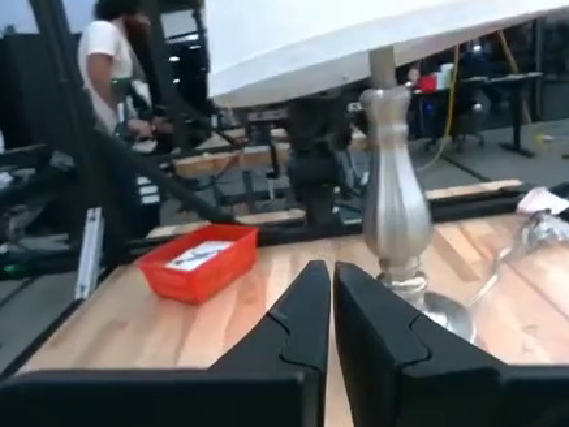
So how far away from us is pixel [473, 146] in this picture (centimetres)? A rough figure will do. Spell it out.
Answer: Four hundred forty-nine centimetres
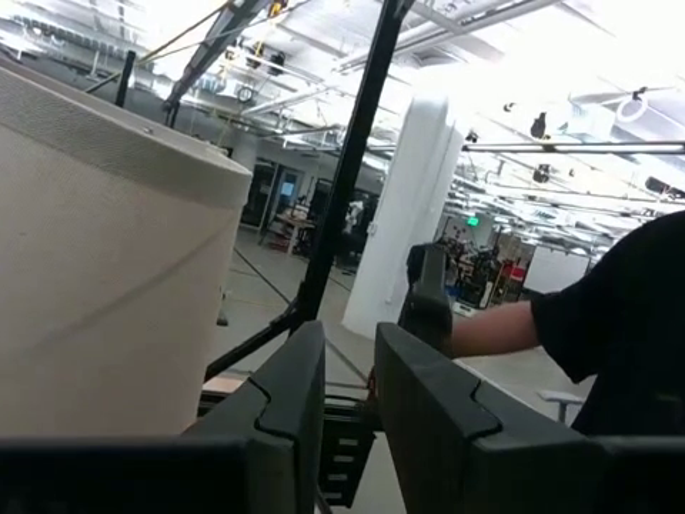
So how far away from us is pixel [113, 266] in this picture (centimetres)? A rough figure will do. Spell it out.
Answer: Sixteen centimetres
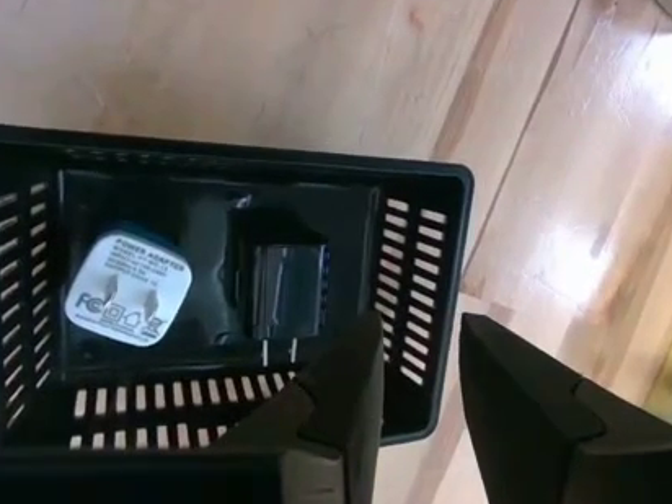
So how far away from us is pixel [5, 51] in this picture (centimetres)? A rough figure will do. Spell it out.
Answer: Nineteen centimetres
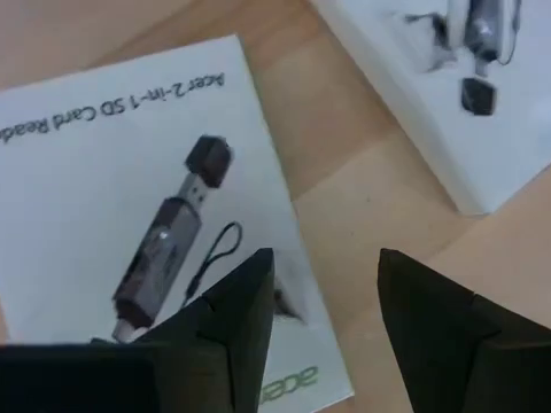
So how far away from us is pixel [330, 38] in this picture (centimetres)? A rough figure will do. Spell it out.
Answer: Thirteen centimetres
